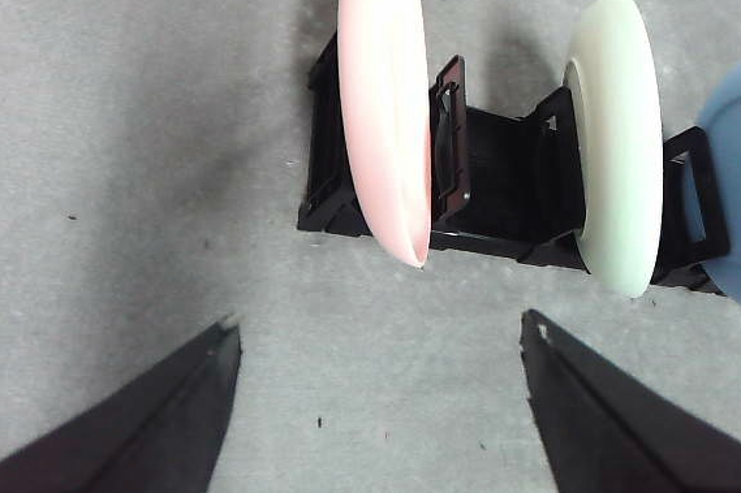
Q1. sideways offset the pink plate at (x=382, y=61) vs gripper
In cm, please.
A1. left by 0.1 centimeters

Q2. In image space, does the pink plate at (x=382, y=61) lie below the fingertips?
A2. no

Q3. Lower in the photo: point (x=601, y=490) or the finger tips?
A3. point (x=601, y=490)

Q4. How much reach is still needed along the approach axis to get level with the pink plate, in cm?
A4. around 15.4 centimeters

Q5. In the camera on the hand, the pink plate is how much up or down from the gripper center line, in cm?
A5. up by 3.3 centimeters

